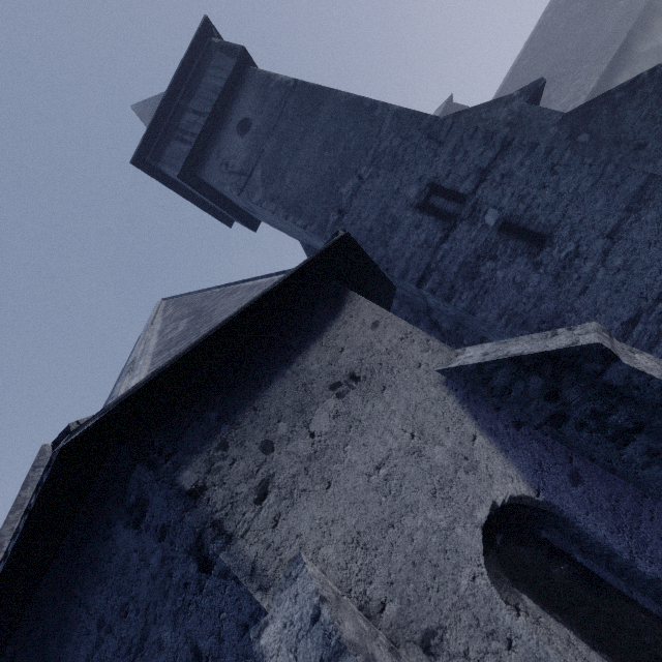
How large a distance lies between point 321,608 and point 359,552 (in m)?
0.65

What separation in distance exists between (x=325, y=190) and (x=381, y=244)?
1990 millimetres

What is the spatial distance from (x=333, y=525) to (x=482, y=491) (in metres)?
1.48

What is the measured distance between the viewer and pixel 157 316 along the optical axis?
6.95 meters

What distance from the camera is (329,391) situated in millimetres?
3838

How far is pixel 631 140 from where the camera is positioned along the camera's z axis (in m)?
7.60

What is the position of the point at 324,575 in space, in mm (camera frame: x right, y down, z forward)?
(-55, 1988, 2689)

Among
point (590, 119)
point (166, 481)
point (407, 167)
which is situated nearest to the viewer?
point (166, 481)

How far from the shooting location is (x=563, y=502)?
3178 mm

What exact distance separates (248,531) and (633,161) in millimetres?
10640

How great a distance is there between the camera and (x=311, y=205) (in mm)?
7875

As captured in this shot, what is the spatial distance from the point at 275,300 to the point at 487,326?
447 centimetres

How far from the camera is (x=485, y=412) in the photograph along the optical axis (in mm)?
3736

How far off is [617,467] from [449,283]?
13.0ft

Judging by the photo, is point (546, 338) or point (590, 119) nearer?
point (546, 338)

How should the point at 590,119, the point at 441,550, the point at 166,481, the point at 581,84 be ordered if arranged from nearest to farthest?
the point at 441,550, the point at 166,481, the point at 590,119, the point at 581,84

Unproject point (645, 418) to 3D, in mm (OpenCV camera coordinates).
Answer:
(2936, 815, 3086)

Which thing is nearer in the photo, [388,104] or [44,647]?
[44,647]

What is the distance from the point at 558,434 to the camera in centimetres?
352

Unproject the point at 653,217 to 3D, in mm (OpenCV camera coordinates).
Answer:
(5293, -1861, 5438)

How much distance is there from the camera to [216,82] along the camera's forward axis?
899cm

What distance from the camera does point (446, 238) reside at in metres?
6.63
